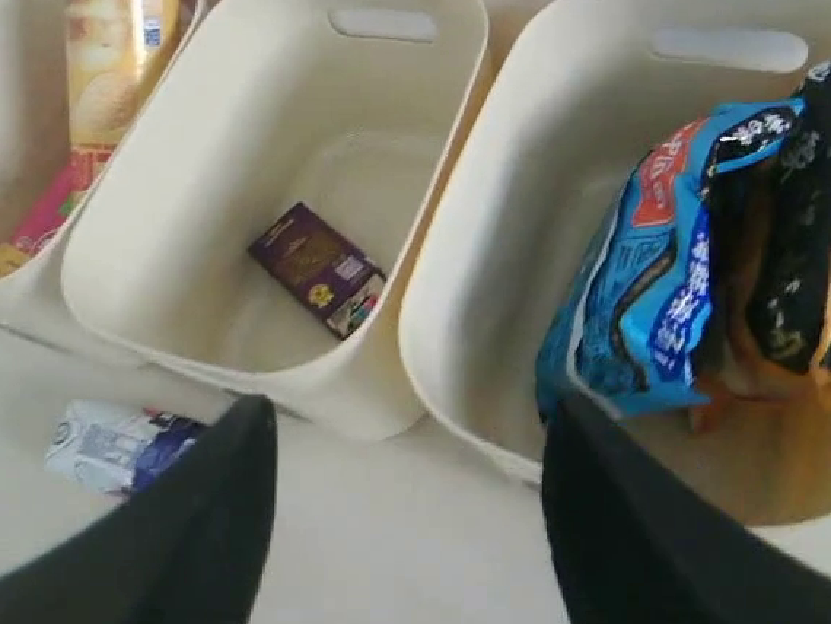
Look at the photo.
Prompt: how much further does the gripper need to advance to be level with the purple box at pixel (311, 260)
A rough figure will do.
Response: about 13 inches

Prompt: Where does the purple box at pixel (311, 260) sit, left or right, with respect to the gripper?
Response: left

